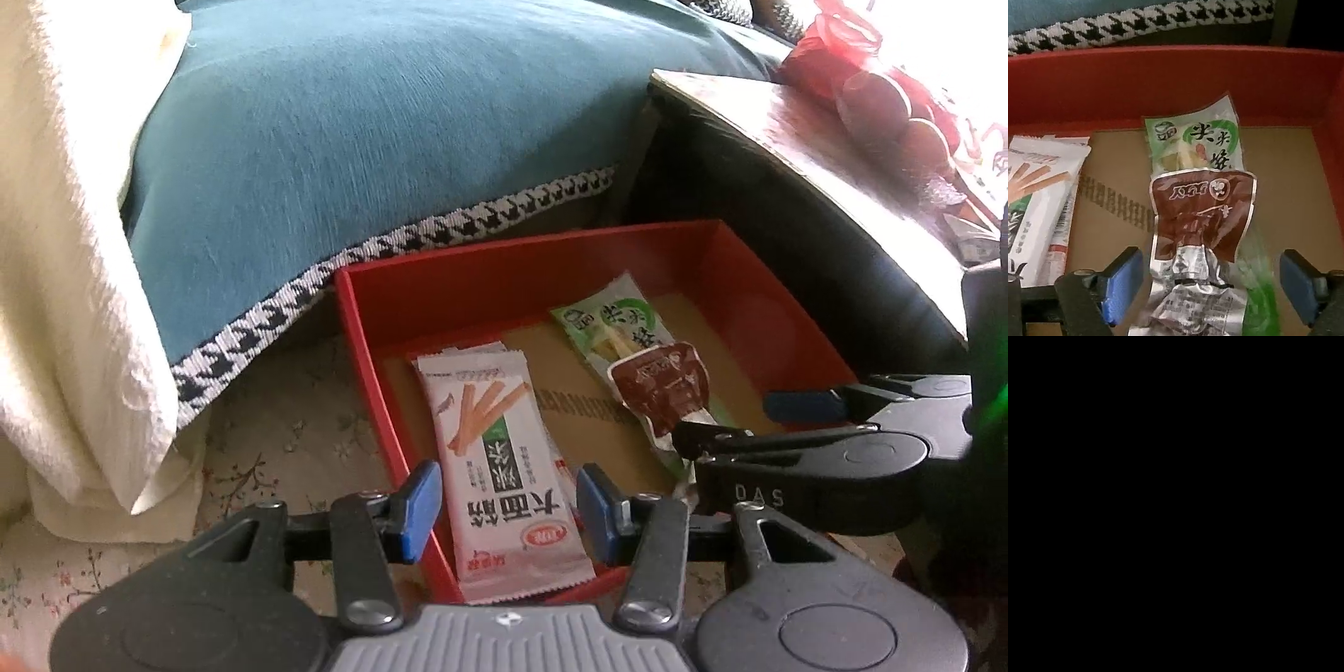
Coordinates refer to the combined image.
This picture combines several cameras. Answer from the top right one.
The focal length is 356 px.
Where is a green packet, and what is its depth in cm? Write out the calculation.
Location: (1195, 138)
Endpoints: (1148, 143), (1239, 132)
Size in pixels = √((1239 − 1148)² + (143 − 132)²) = 92 px
True size ≈ 6.5 cm
Depth = focal length × true size ÷ size in pixels = 356 × 6.5 ÷ 92 = 25.2 cm
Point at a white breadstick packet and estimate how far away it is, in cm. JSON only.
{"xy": [1025, 209], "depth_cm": 19.8}
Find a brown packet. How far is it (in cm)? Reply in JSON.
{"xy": [1202, 214], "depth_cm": 20.0}
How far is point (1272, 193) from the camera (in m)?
0.24
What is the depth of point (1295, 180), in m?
0.25
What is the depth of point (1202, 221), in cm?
19.7
